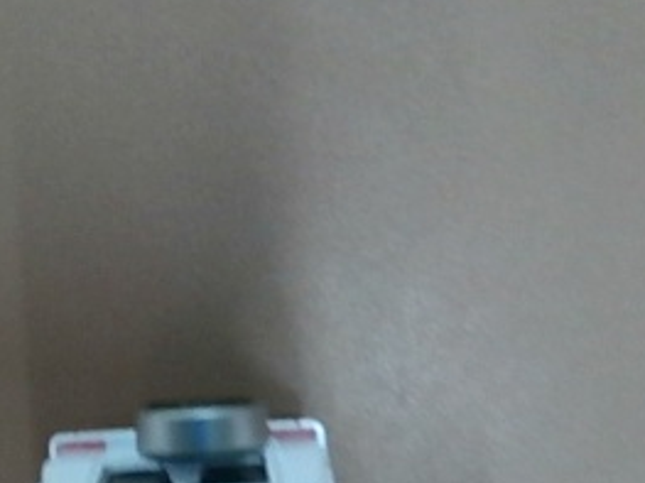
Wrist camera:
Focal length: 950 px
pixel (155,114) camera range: 187 mm
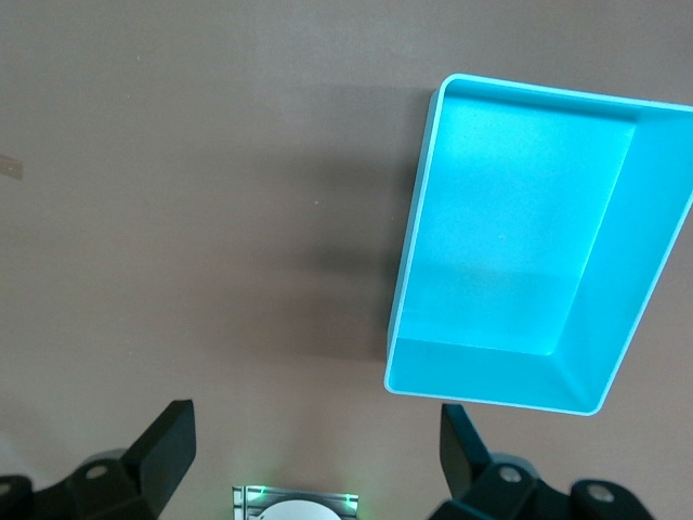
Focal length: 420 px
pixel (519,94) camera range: 379 mm
